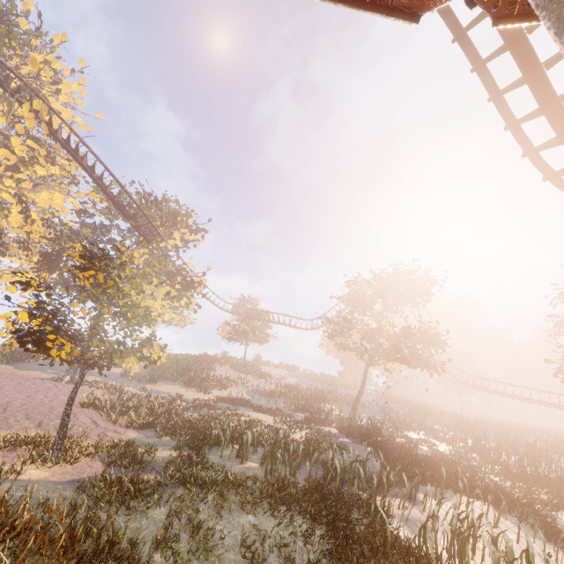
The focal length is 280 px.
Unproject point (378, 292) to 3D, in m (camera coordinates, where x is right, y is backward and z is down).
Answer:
(9.03, -26.38, 0.95)

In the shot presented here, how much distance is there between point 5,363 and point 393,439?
3345 centimetres

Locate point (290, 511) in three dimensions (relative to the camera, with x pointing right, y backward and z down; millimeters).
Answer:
(219, -7391, 6016)

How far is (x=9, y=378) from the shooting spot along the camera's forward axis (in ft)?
65.5

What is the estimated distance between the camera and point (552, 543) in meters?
10.3

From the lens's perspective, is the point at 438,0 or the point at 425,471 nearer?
the point at 438,0

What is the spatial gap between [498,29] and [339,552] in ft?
40.5

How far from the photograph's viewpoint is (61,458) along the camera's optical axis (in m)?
8.23

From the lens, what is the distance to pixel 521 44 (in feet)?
20.6

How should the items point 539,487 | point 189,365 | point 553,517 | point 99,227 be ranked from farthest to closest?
1. point 189,365
2. point 99,227
3. point 539,487
4. point 553,517

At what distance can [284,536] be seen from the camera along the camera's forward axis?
6695mm

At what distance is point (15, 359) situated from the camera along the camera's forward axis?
26109 millimetres

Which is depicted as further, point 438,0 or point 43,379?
point 43,379

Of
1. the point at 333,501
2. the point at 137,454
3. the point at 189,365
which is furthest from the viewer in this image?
the point at 189,365

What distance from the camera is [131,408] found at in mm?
15578

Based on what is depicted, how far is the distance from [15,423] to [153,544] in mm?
10816

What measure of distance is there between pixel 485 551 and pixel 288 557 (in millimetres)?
7633

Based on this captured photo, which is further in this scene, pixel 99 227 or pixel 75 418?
pixel 99 227

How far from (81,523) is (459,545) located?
309 inches

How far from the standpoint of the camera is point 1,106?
78.8 feet

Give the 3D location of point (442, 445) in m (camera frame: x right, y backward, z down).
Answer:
(13.54, -23.75, 13.77)

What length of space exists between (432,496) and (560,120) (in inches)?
495

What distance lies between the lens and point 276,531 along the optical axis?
22.1ft
